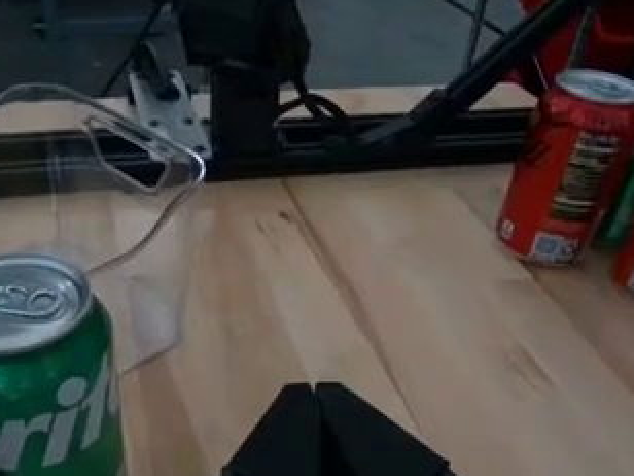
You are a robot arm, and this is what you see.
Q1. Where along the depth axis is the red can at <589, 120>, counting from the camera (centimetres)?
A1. Looks like 40.8 cm.

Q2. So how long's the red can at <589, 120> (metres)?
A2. 0.127 m, roughly.

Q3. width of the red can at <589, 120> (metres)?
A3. Maybe 0.064 m.

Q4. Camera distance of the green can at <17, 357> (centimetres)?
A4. 21.2 cm from the camera.

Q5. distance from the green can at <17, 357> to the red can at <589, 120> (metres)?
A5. That's roughly 0.370 m.

